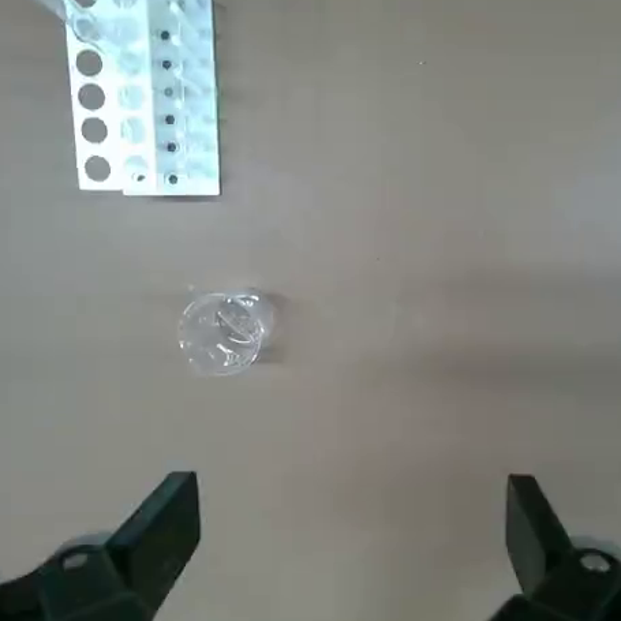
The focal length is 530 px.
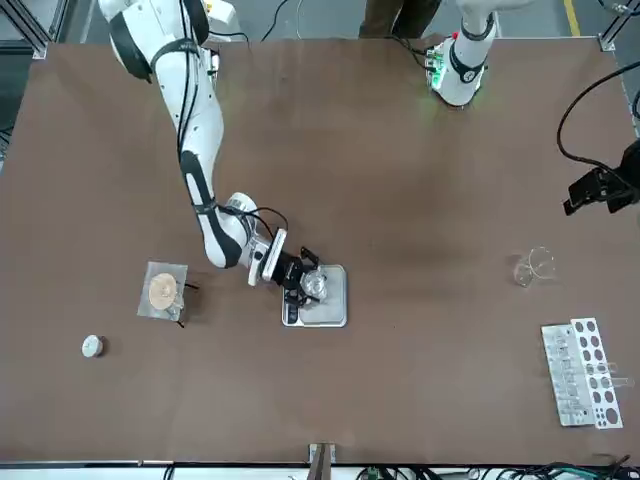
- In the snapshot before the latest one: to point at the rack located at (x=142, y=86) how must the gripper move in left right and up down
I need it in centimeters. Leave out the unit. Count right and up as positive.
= [-20.9, +20.7]
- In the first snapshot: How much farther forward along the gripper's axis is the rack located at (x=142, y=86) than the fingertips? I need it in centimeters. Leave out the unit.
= 32.8
